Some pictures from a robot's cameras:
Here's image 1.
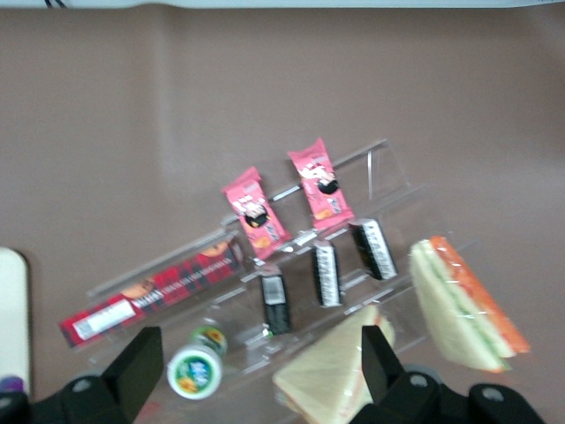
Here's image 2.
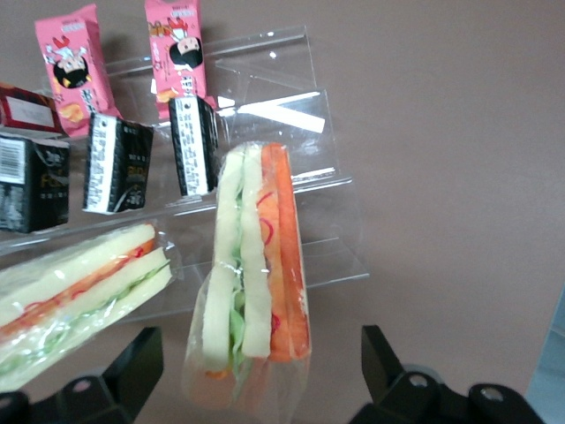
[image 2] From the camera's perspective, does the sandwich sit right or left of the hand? left
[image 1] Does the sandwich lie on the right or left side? right
